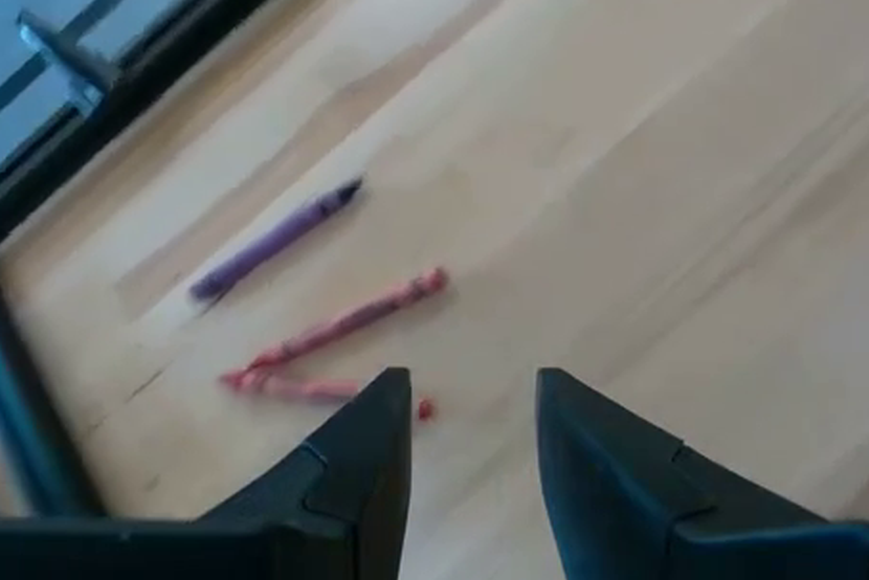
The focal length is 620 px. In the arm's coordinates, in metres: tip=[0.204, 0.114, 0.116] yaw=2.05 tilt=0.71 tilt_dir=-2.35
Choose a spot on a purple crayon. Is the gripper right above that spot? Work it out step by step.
Purple crayon: at (276, 240)
Spot straight below the gripper: (542, 450)
Gap right in the picture ≈ -0.110 m
Gap up in the picture ≈ 0.093 m
Picture right, in the arm's axes = (cos(yaw), sin(yaw)) = (cos(2.05), sin(2.05)) = (-0.461, 0.887)
Picture up, in the arm's axes = (-sin(yaw), cos(yaw)) = (-0.887, -0.461)
Move = gap right · picture right + gap up · picture up = -0.110 · (-0.461, 0.887) + 0.093 · (-0.887, -0.461) = (-0.032, -0.140) m
Goal = tip + move = (0.204, 0.114) + (-0.032, -0.140) = (0.172, -0.026) m
Distance to move = √((-0.032)² + (-0.140)²) = 0.144 m
Lined up (within 0.02 m)? 0.144 ≥ 0.02, so no
